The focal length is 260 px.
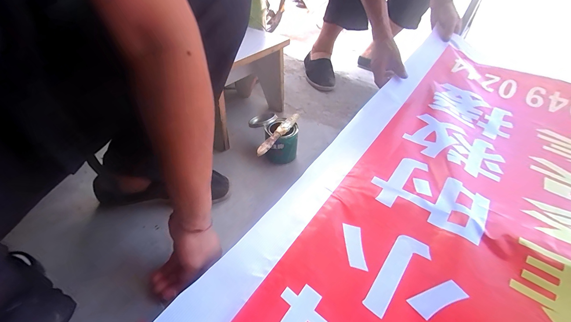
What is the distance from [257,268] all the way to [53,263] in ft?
1.14

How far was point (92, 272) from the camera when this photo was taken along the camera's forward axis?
431 mm

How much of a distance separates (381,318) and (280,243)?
0.18 meters

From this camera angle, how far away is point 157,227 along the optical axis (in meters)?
0.50

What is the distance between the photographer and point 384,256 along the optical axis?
40.7 cm

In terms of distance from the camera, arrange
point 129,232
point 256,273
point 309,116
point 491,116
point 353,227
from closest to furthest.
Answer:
point 256,273 < point 353,227 < point 129,232 < point 491,116 < point 309,116

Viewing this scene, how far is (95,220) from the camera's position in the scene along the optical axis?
1.631 ft

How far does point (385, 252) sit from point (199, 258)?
0.954ft

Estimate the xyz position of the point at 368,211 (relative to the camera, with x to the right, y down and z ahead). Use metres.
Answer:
(0.148, 0.090, 0.457)

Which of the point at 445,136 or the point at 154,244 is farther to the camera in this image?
the point at 445,136

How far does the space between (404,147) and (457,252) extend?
22.9 centimetres

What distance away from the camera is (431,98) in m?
0.68

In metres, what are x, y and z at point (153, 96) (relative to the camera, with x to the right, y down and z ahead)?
(-0.142, -0.068, 0.274)

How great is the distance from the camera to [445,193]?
0.46m

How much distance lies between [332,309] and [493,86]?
0.77 meters

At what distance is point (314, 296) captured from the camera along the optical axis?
36.9cm

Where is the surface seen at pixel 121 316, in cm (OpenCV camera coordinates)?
(-24.8, 23.5, 38.6)

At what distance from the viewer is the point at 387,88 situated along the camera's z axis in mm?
695

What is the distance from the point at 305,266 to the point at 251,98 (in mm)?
624

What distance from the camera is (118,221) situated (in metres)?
0.50

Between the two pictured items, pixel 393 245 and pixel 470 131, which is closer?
pixel 393 245

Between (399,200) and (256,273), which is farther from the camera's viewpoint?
(399,200)

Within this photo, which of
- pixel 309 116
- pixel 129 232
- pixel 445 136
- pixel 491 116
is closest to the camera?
pixel 129 232
